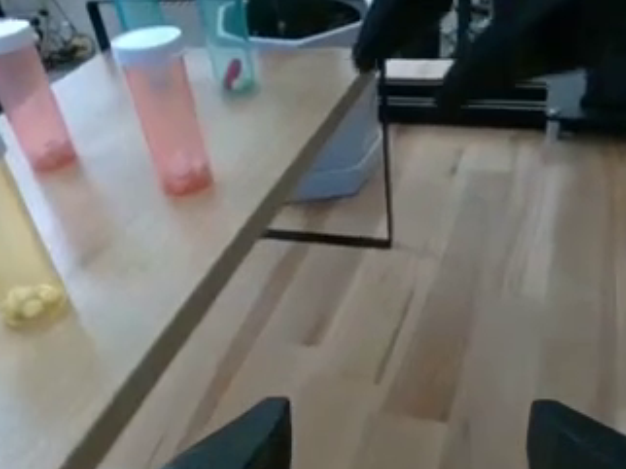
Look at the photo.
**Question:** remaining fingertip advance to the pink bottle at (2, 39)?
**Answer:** Around 7.4 in forward.

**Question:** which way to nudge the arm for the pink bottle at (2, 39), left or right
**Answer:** Going by the photo, left.

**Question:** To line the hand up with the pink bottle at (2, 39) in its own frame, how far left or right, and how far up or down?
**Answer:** It's 6.4 in left and 3.0 in up.

